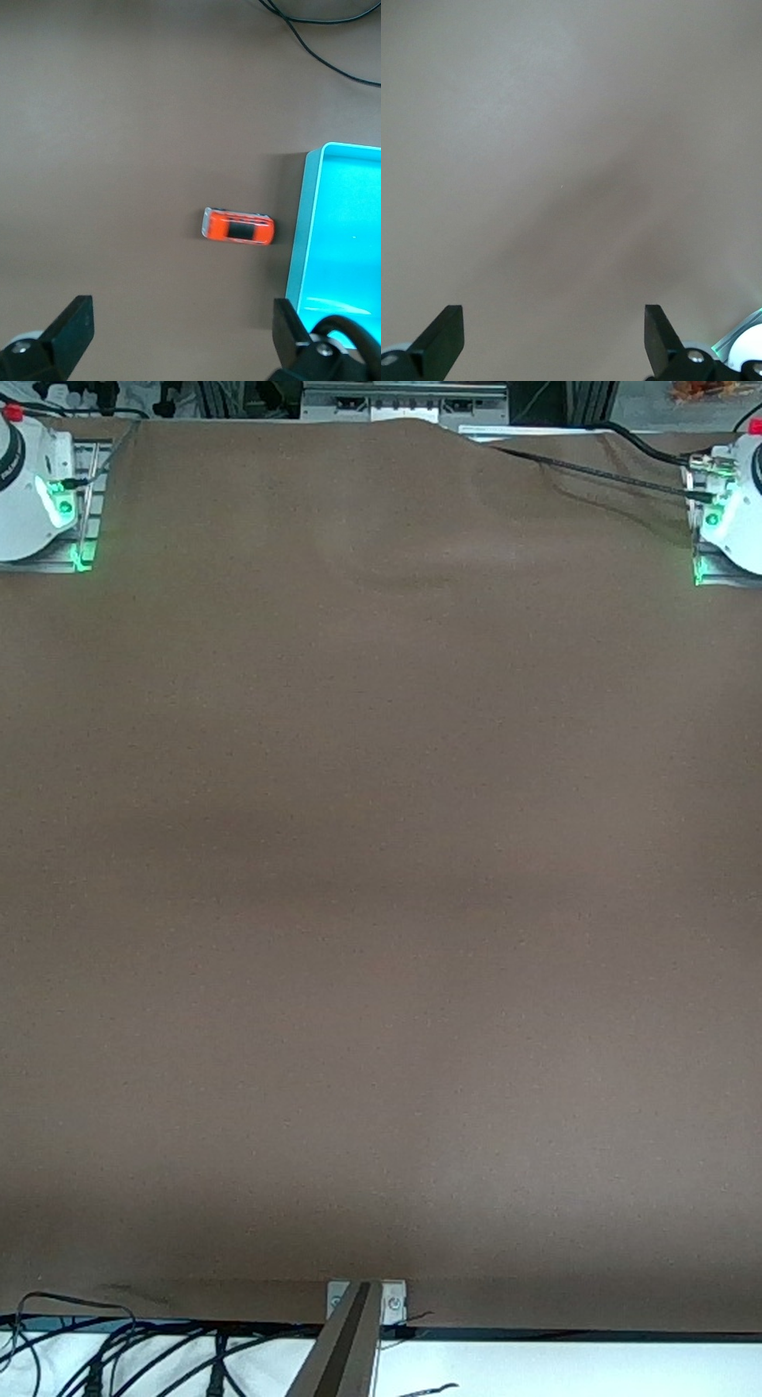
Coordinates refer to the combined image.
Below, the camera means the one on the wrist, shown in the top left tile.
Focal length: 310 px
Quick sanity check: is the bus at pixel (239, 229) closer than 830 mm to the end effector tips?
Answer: yep
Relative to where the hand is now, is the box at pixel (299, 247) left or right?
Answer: Right, judging by the image.
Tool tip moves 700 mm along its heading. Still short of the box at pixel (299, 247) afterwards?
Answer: nope
